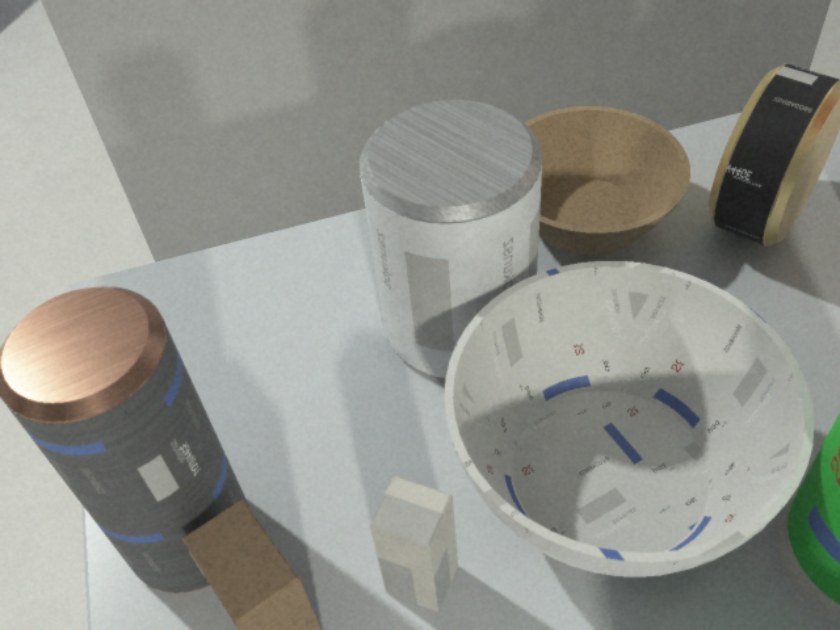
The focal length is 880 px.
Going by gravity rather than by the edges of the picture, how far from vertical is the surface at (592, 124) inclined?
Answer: 23°
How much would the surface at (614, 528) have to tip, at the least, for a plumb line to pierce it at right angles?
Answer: 0°
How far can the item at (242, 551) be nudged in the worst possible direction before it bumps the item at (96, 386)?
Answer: 0.2 inches
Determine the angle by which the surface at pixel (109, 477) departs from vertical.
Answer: 0°
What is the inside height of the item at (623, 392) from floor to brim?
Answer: 2.3 inches
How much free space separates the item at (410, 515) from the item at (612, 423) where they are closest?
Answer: 0.3 inches
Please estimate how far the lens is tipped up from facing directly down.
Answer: 40°
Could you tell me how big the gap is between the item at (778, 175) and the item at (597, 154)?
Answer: 0.5 inches
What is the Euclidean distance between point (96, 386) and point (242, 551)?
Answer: 3.3 inches
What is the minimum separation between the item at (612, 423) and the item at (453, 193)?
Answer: 0.2 inches
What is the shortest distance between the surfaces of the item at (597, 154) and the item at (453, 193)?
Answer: 0.6 inches
